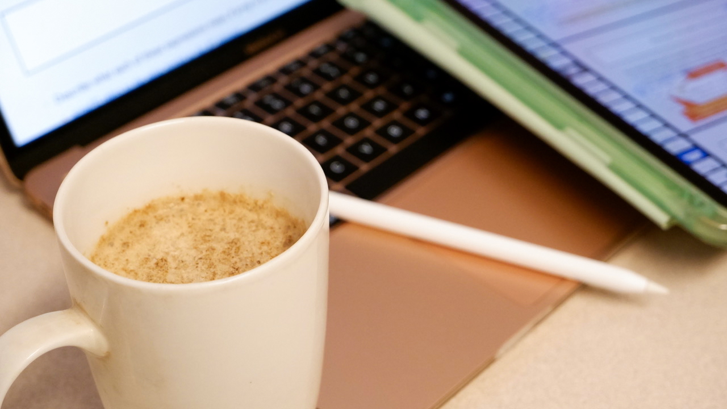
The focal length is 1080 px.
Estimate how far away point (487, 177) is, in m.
0.466
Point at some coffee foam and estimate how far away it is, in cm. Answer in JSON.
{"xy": [196, 237], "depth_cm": 35.0}
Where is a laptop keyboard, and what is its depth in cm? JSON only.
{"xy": [363, 109], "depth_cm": 50.0}
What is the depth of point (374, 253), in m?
0.430
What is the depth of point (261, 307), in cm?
31.4
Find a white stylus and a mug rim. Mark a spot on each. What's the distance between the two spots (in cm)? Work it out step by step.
White stylus: at (489, 243), depth ≈ 42.5 cm
Mug rim: at (197, 284), depth ≈ 30.1 cm
Gap across the image ≈ 9.6 cm
Depth gap = 42.5 − 30.1 = 12.4 cm
Distance = √(gap across the image² + depth gap²) = √(9.6² + 12.4²) = 15.7 cm
